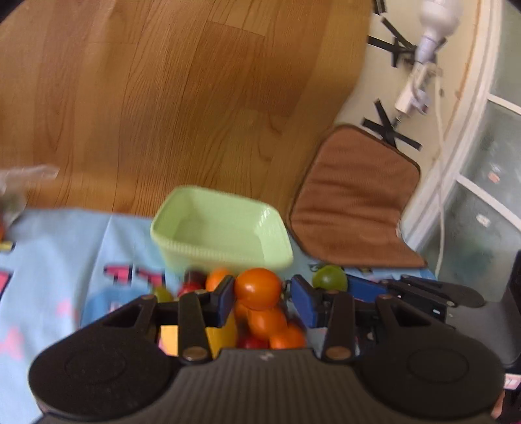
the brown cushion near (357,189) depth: 0.51 m
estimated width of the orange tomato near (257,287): 0.03 m
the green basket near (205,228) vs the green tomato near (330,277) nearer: The green tomato
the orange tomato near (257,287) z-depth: 0.14 m
